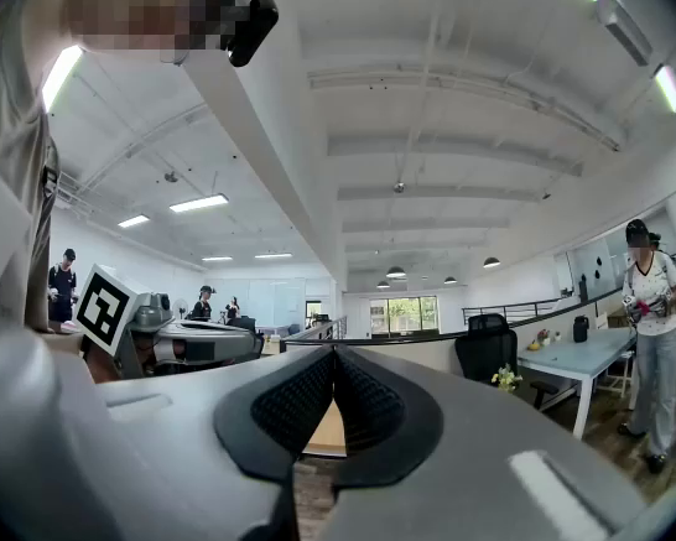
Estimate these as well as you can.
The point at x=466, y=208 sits 4.36 m from the camera.
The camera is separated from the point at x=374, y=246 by 6.36 m.
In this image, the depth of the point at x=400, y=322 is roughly 6.52 m.
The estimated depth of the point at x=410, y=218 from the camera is 5.02 m.
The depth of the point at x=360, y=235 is 5.96 m.
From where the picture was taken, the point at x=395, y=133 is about 2.30 m away.
